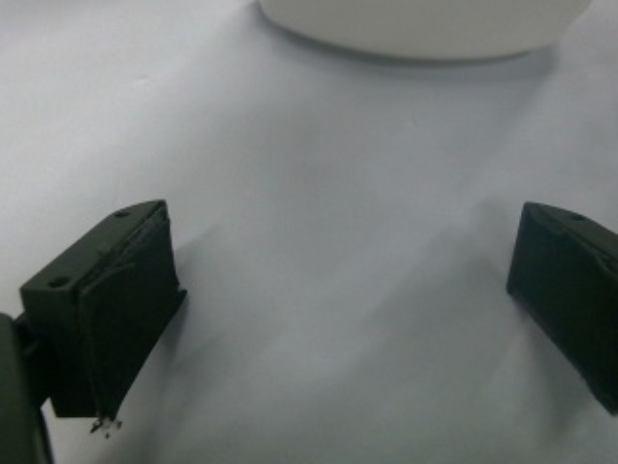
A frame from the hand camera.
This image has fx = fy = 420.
(1) Estimate the camera's range to point (10, 130).
Solution: About 12.1 centimetres
(2) Estimate the camera's range to point (226, 176).
Solution: About 11.5 centimetres
(3) Estimate the camera's range to point (149, 49).
Solution: About 13.5 centimetres
(4) Estimate the camera's range to point (522, 219).
Solution: About 8.6 centimetres
